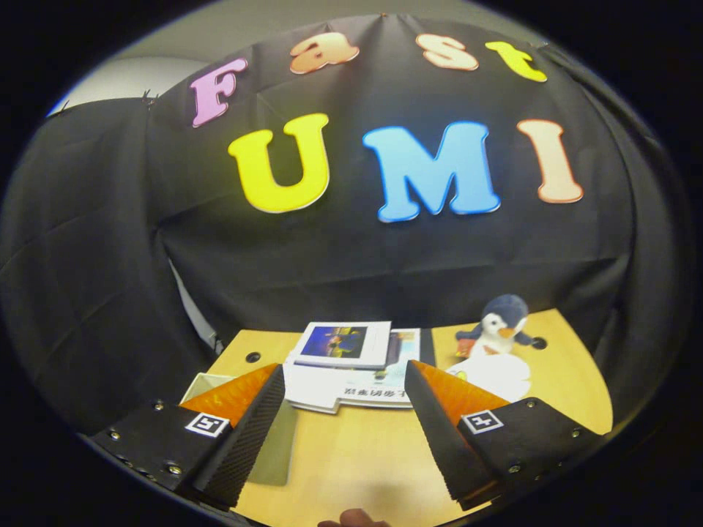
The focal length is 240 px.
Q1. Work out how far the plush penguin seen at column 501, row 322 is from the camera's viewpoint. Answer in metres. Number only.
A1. 0.396

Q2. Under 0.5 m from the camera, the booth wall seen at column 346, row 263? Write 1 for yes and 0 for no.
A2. 0

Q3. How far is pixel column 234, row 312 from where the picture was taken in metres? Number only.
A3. 0.881

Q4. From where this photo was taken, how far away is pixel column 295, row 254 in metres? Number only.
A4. 0.756

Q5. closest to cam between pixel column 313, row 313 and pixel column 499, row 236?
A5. pixel column 499, row 236

